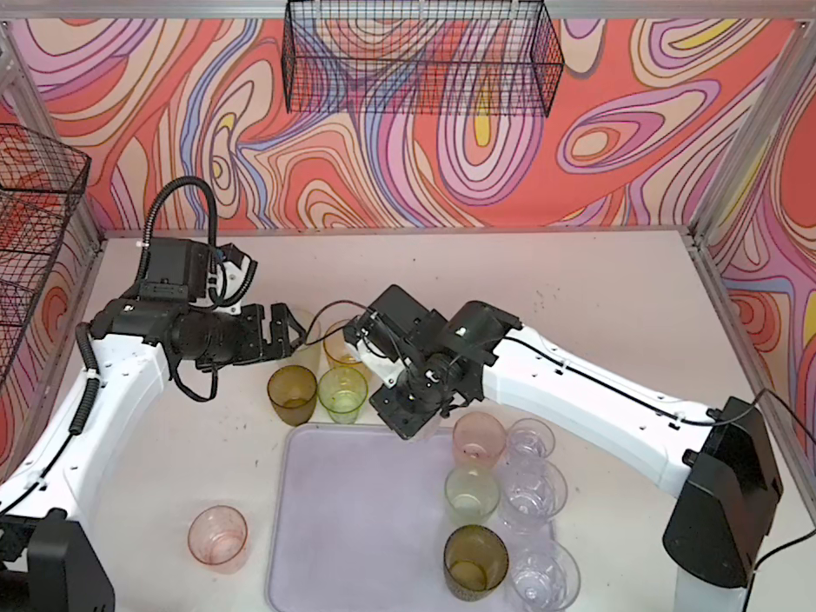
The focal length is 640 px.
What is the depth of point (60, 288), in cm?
116.0
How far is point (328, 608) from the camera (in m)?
0.807
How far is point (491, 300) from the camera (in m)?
1.125
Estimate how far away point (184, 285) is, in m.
0.644
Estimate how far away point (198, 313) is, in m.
0.695
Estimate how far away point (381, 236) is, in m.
1.254
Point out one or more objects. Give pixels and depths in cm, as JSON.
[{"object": "small clear cup", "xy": [534, 438], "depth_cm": 90.8}, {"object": "pale green textured cup", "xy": [471, 494], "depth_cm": 89.5}, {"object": "brown olive textured cup", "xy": [474, 559], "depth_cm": 83.4}, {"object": "pink cup back row", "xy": [479, 437], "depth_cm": 92.3}, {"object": "large clear cup", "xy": [546, 578], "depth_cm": 82.3}, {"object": "pink cup near tray", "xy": [219, 535], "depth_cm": 86.2}]
